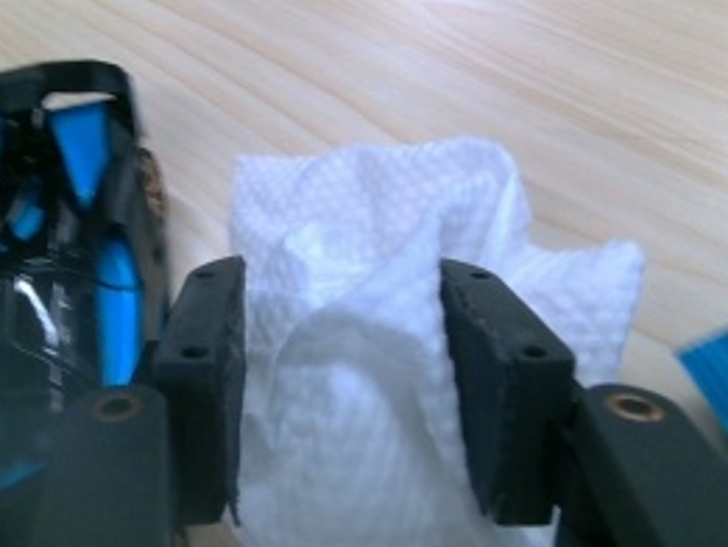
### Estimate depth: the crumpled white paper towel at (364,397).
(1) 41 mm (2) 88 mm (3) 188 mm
(2)

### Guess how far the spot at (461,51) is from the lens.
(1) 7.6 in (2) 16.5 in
(1)

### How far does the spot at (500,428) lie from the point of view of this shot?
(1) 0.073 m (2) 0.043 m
(1)

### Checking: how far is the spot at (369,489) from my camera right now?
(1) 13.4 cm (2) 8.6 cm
(2)

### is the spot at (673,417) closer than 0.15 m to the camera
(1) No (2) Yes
(2)

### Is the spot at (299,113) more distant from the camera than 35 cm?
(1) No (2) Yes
(1)

